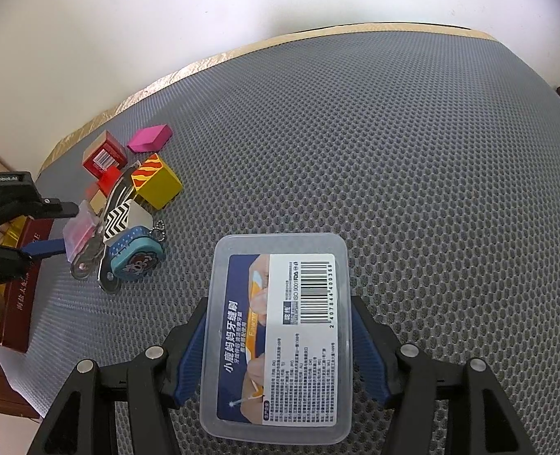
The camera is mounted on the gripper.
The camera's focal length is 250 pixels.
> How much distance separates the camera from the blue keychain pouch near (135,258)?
The blue keychain pouch near (135,258) sits about 17.0 cm away.
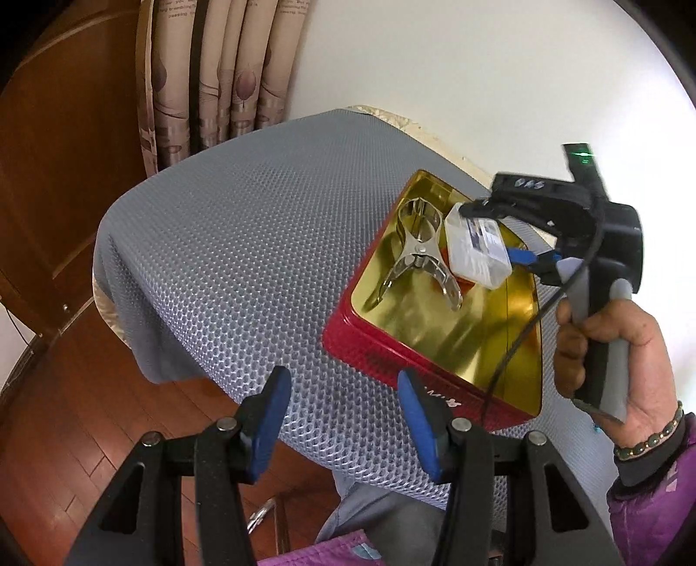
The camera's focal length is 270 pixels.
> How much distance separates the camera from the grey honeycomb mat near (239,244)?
The grey honeycomb mat near (239,244) sits about 23.3 cm away.
